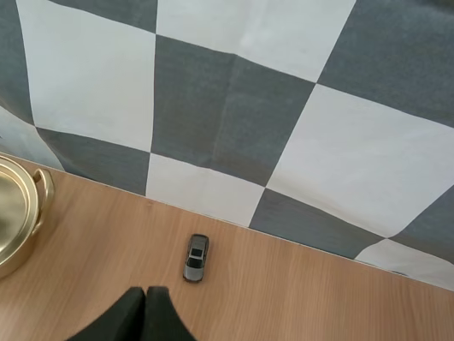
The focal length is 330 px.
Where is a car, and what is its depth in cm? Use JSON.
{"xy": [197, 252], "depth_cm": 43.1}
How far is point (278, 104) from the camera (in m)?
0.318
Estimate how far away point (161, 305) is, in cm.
10.3
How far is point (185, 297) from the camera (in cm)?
42.5
